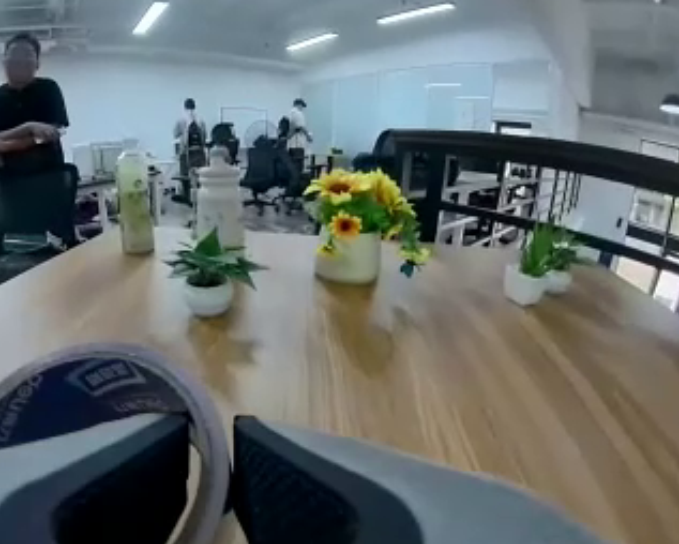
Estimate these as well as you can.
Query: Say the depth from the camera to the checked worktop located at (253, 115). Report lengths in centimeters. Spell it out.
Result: no checked worktop visible
